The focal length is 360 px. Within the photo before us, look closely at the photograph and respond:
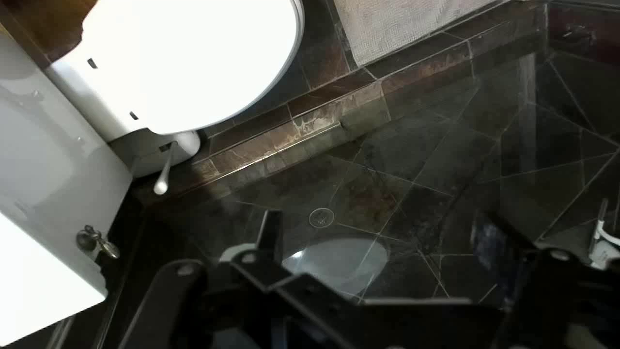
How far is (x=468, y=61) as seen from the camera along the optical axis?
1.054 meters

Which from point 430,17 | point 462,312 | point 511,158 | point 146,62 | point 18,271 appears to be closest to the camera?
point 462,312

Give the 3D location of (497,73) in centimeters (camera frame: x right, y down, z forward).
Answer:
(50.9, -28.4, 98.1)

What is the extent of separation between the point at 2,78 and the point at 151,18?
1.001 feet

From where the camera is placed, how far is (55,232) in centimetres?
59.3

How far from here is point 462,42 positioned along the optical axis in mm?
1057

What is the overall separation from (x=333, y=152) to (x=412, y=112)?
246mm

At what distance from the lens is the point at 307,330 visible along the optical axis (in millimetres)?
86

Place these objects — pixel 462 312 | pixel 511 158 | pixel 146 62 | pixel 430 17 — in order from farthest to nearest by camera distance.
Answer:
pixel 430 17 > pixel 511 158 > pixel 146 62 > pixel 462 312

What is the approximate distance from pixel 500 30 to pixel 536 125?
1.277 ft

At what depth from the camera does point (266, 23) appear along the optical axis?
617 mm

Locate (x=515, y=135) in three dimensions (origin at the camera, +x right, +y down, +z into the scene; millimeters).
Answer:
(471, -96, 828)

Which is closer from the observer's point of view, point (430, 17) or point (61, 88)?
point (61, 88)

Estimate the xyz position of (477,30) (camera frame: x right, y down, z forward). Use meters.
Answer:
(0.489, -0.435, 1.055)

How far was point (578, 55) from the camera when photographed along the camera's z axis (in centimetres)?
93.2

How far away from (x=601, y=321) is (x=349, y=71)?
3.296 feet

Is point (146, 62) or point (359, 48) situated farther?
point (359, 48)

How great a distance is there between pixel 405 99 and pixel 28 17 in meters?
0.928

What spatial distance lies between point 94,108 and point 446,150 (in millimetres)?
854

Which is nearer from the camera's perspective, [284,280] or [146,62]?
[284,280]

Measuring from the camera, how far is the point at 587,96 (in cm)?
83.5

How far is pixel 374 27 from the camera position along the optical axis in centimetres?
98.9

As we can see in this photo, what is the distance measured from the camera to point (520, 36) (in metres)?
1.051
